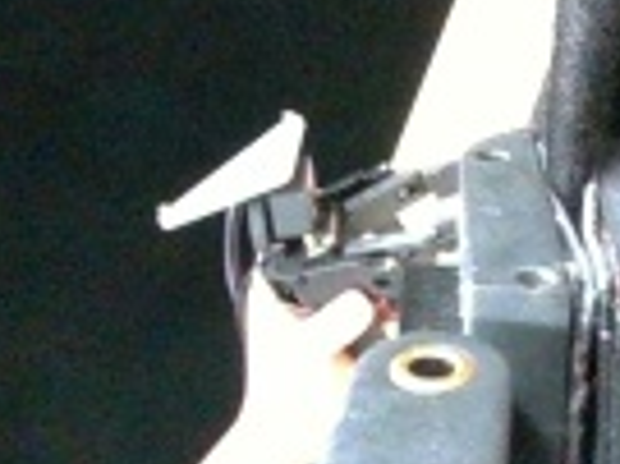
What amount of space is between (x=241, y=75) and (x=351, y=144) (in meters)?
0.20

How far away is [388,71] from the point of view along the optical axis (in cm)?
147.4

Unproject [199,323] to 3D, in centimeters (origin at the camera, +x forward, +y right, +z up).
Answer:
(149.0, -15.1, -12.9)

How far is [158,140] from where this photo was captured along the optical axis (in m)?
1.39

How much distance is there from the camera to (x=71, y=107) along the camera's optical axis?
52.63 inches

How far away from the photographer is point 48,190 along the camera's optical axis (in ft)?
4.46

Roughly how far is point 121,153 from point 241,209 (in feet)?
2.84

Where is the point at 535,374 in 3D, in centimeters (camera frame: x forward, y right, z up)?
(8.4, 1.9, -1.2)

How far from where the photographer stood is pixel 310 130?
57.41 inches

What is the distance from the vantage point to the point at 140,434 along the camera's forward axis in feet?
4.97

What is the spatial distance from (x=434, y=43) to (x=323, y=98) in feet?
0.64

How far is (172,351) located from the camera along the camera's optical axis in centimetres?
148.9

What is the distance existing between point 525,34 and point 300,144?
0.690 ft

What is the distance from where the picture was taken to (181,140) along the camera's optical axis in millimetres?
1399

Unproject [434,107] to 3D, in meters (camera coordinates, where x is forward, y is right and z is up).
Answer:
(0.744, 0.095, 0.094)

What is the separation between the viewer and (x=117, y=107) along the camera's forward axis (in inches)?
53.38
